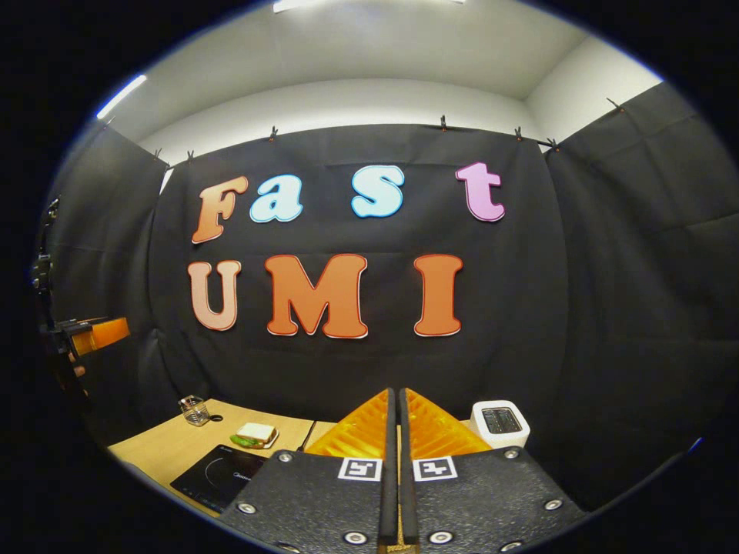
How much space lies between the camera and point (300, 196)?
84.7 cm

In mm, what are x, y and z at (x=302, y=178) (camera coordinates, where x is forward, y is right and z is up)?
(859, -264, 427)

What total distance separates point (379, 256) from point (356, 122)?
941 millimetres

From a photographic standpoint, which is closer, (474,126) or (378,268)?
(378,268)

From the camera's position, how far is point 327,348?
791 millimetres

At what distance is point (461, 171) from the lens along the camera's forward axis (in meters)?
0.850

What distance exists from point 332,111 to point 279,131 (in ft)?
1.098

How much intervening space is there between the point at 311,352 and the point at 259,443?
401 millimetres

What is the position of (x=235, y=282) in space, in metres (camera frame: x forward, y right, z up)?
(0.796, -0.487, -0.017)

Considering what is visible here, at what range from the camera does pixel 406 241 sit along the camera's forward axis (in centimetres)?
82.1

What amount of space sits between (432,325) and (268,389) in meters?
0.658

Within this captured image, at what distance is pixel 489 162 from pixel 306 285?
93.1cm

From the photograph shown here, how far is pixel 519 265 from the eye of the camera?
79.0 cm

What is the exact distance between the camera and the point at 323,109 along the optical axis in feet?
3.647

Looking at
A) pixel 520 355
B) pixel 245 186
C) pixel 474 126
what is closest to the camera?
pixel 520 355

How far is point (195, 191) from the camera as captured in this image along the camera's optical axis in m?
0.854

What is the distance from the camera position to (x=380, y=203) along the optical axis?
0.839 meters

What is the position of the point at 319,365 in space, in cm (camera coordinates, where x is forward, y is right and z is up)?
(78.7, -17.9, -34.1)

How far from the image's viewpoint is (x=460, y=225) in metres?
0.826

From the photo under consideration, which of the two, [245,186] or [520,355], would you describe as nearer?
[520,355]

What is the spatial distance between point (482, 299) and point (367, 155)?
2.499ft

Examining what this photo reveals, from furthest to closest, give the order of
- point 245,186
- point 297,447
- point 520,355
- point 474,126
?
1. point 474,126
2. point 245,186
3. point 520,355
4. point 297,447
